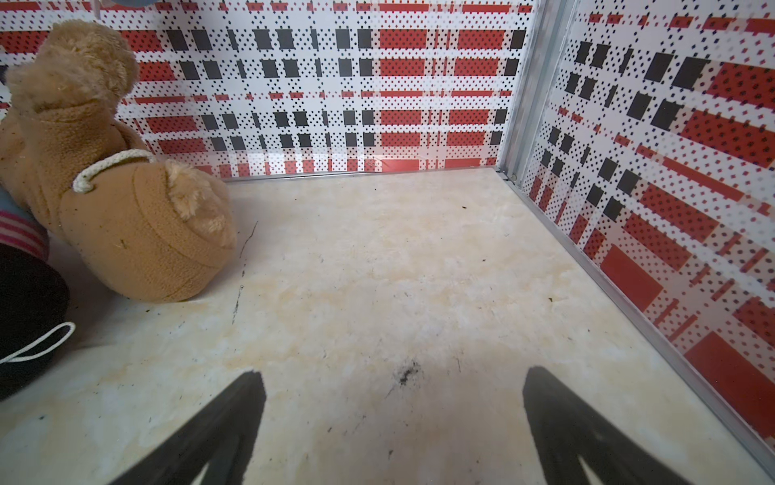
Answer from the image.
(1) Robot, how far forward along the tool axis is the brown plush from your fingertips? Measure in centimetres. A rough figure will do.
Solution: roughly 12 cm
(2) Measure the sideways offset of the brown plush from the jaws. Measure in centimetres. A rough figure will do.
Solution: left: 18 cm
